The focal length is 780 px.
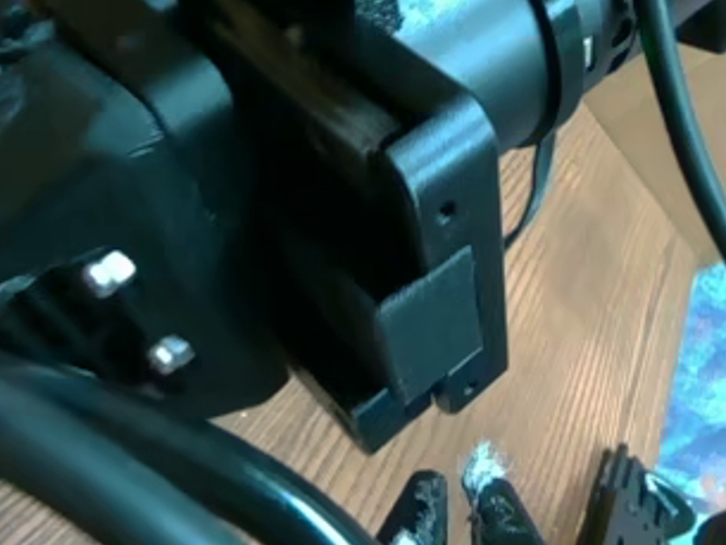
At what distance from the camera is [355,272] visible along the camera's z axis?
9.7cm

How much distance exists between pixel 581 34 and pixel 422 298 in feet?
0.186

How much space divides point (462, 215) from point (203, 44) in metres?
0.041

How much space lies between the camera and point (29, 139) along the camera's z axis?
8.9 cm

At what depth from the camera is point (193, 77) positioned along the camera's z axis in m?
0.089

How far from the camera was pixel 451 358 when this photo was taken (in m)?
0.110

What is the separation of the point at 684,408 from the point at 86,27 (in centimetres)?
106.4

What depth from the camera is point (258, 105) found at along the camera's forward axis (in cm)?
9.8

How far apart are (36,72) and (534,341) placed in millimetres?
524

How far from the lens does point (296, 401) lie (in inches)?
16.29

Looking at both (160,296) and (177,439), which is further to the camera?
(160,296)

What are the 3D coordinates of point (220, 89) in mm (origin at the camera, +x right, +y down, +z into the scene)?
(-16, -21, 90)

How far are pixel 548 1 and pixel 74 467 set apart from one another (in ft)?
0.305

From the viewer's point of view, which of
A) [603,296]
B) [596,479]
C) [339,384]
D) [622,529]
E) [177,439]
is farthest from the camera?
[603,296]

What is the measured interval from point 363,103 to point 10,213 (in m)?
0.039

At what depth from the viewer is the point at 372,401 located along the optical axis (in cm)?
11.4

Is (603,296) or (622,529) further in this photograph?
(603,296)

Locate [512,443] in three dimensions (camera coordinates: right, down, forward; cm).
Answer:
(10.1, 11.5, 51.5)

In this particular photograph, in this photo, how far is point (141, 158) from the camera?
8.7cm

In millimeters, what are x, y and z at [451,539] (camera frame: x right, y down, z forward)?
(51, 151, 442)

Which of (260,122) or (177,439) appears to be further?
(260,122)

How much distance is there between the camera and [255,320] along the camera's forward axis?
4.59 inches

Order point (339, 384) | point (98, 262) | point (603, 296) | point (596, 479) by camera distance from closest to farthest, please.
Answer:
point (98, 262), point (339, 384), point (596, 479), point (603, 296)
